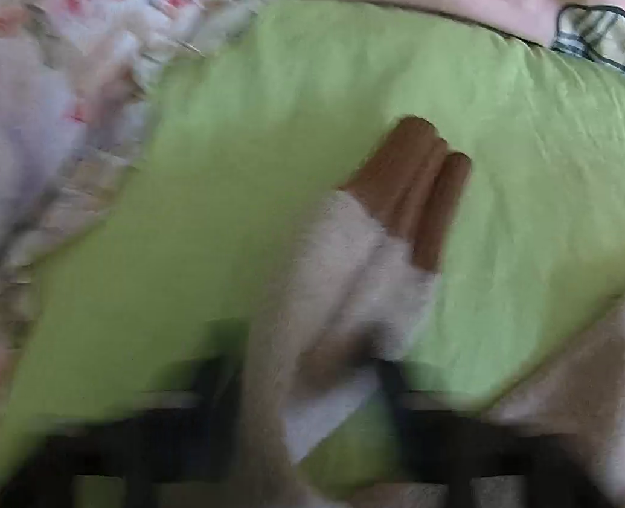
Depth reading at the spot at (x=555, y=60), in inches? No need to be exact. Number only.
9
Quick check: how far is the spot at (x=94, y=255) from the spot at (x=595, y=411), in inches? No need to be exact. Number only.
10
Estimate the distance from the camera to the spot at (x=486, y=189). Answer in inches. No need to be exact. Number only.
7
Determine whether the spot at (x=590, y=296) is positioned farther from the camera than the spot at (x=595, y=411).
yes
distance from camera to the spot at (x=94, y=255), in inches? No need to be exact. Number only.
6
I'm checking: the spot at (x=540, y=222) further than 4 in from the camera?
yes
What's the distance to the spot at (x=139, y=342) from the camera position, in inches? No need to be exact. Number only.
6
